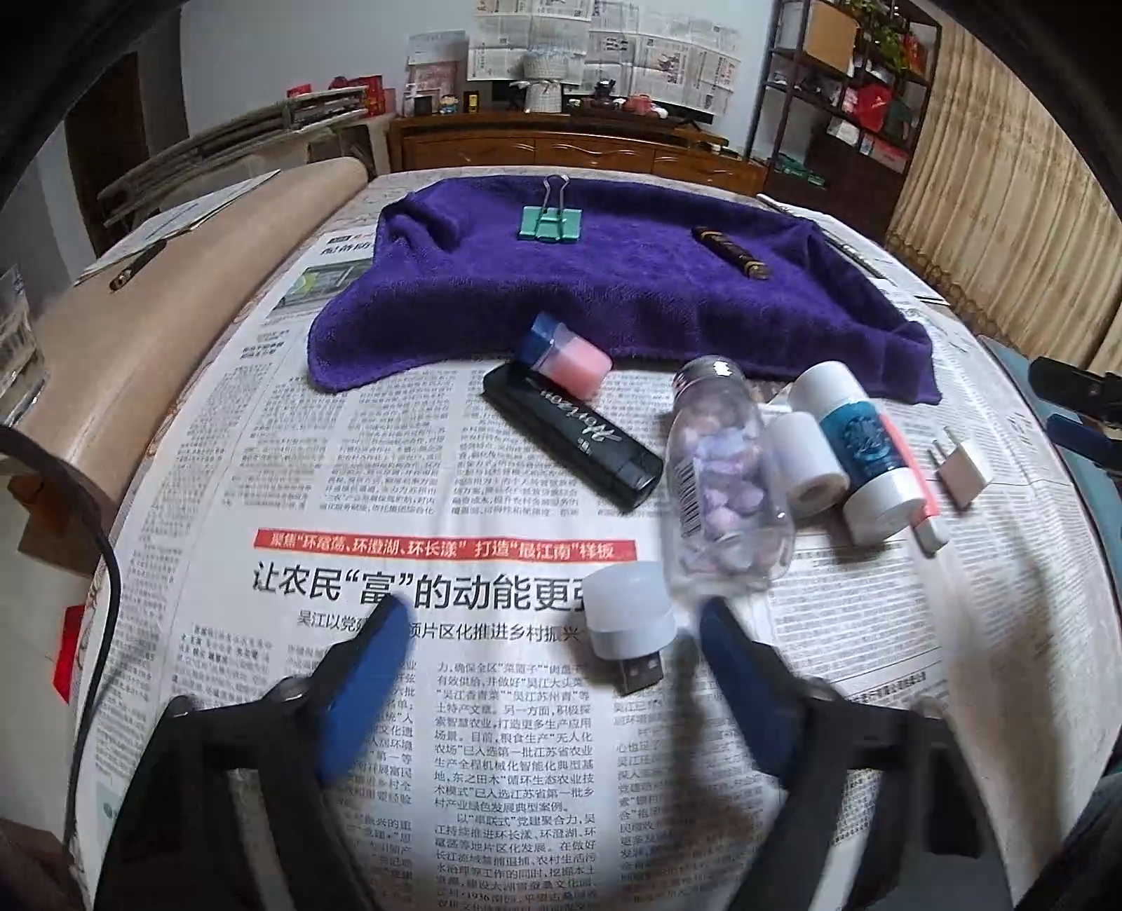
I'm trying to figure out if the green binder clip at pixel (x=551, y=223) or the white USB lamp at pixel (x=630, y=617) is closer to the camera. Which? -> The white USB lamp
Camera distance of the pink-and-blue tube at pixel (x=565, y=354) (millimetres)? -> 156 mm
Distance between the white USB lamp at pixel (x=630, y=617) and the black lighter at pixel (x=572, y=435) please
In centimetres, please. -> 7.2 cm
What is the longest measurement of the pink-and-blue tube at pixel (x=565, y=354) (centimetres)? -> 3.4 cm
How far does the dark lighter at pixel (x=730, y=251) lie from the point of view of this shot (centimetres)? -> 27.3 cm
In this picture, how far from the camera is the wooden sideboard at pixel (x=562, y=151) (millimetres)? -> 1542 mm
